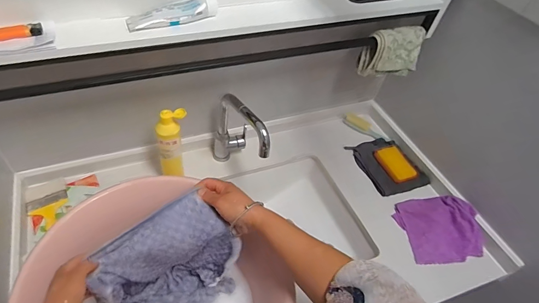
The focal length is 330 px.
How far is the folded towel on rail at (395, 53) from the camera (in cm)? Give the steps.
Opposite edges: (361, 50), (420, 50)
Actual size ≈ 13.9 cm
Apparent size = 420 − 361 = 59 px
Depth = focal length × actual size ÷ apparent size = 330 × 13.9 ÷ 59 = 77.7 cm
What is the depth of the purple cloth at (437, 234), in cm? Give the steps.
Opposite edges: (391, 215), (476, 215)
Actual size ≈ 20.4 cm
Apparent size = 476 − 391 = 85 px
Depth = focal length × actual size ÷ apparent size = 330 × 20.4 ÷ 85 = 79.2 cm
